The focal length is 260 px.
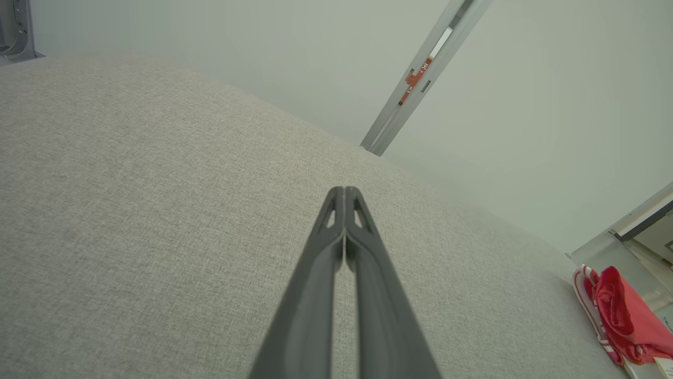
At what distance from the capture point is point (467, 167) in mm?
829

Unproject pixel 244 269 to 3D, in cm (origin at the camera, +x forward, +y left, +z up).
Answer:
(19.7, 7.1, -6.9)

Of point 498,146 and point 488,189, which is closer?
point 498,146

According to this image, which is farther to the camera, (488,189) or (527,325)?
(488,189)

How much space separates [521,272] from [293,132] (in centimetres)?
41.7

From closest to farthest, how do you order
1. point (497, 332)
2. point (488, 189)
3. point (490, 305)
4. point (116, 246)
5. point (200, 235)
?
point (116, 246) < point (200, 235) < point (497, 332) < point (490, 305) < point (488, 189)

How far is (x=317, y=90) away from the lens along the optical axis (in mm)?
726

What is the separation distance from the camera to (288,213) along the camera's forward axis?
257 mm

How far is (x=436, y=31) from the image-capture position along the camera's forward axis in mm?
629

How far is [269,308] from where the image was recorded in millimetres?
186

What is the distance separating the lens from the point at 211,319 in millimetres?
165

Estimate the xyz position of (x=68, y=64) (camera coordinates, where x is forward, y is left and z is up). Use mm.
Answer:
(289, 322, 140)

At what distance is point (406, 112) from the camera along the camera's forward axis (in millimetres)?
742

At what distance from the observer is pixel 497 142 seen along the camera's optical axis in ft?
2.543

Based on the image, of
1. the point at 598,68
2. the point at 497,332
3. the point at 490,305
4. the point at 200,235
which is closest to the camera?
the point at 200,235

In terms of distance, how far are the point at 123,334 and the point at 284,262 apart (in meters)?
0.111

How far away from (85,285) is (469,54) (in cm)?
80.0

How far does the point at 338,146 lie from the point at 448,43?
45.0 centimetres

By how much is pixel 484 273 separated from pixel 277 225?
0.283m

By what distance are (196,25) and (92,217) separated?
0.664 meters

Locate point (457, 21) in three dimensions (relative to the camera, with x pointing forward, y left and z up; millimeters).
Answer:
(617, -296, 389)

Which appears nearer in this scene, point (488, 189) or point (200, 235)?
point (200, 235)

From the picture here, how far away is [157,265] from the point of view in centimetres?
17.2
